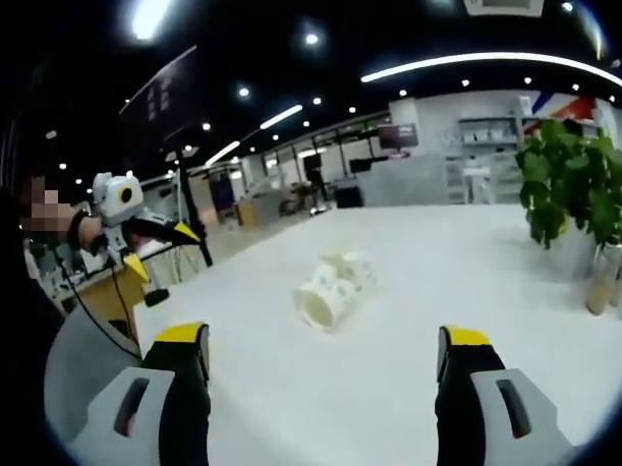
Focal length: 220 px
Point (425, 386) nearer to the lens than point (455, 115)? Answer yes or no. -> yes
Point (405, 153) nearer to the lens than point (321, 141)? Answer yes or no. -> yes
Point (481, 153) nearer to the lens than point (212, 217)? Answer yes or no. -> yes
